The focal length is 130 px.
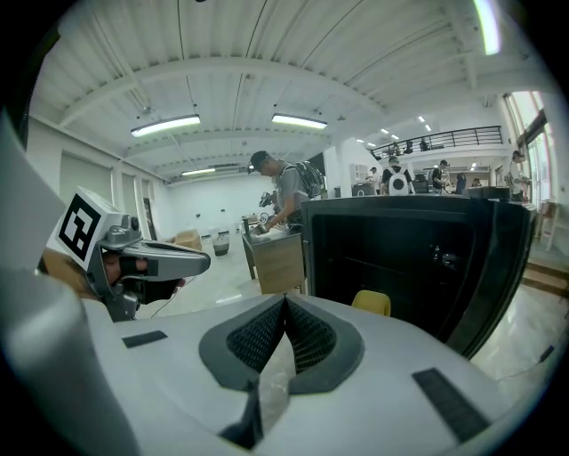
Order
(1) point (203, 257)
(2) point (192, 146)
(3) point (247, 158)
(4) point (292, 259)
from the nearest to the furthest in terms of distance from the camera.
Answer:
(1) point (203, 257), (4) point (292, 259), (2) point (192, 146), (3) point (247, 158)

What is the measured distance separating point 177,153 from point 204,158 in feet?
2.977

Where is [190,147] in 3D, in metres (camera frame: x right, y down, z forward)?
(-2.498, -2.093, 2.791)

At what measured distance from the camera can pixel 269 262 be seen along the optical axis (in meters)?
1.154

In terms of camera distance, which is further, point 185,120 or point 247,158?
point 247,158

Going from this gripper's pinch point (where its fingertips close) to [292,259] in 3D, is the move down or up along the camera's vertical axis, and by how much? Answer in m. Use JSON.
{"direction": "down", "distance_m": 0.254}

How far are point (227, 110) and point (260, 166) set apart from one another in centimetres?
183.1

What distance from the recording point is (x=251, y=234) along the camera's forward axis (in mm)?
1300

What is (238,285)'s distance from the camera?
71.54 inches

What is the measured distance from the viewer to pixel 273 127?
2.836 metres

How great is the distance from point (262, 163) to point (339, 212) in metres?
1.182

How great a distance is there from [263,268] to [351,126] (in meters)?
3.876

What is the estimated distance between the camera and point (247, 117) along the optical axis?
2.219 metres

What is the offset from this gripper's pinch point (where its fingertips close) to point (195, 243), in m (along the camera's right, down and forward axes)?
(-2.457, 0.392, 3.131)

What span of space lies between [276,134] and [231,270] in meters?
3.349

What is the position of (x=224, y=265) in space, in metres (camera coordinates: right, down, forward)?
(-1.228, 0.773, 2.499)

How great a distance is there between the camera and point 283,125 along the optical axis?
109.52 inches

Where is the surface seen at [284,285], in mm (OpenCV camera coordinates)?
(-10, 569, 1253)

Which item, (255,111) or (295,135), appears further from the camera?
(295,135)

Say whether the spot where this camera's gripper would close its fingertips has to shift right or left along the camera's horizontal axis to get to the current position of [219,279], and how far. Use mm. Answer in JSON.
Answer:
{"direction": "left", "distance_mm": 1104}

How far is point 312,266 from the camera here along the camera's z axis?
1.206ft

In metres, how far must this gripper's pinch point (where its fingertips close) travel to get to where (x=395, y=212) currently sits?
0.209

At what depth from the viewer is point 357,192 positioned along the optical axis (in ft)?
11.195

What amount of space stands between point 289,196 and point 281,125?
2.617m

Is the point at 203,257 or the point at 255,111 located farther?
the point at 255,111

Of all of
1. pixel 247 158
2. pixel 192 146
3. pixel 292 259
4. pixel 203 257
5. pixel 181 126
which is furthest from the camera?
pixel 247 158

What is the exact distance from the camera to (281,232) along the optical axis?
4.575 ft
